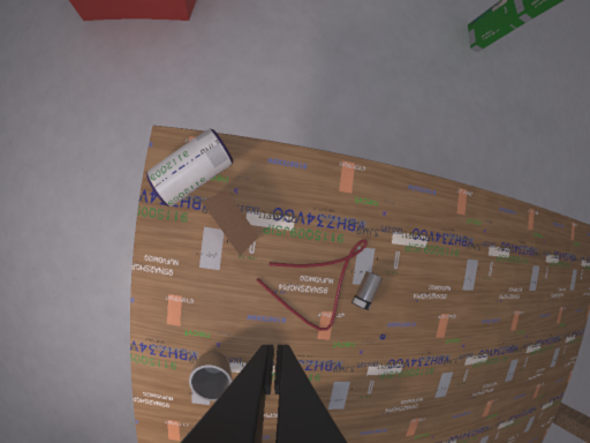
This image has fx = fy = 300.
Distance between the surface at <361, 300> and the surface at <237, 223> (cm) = 24.0 cm
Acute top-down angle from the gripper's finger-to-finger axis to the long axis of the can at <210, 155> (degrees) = 33 degrees
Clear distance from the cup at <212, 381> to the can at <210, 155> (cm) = 24.0 cm
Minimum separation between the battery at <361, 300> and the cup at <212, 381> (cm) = 23.1 cm
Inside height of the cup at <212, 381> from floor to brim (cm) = 7.1 cm
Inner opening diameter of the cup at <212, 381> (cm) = 5.9 cm
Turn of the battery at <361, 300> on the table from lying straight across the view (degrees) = 65 degrees
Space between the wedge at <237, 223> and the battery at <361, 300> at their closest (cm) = 19.1 cm
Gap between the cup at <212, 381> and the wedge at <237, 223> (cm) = 17.1 cm
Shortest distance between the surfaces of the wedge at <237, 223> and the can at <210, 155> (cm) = 2.4 cm
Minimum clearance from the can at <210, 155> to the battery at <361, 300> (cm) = 28.4 cm
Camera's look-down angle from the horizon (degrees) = 79 degrees
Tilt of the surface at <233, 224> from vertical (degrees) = 30 degrees
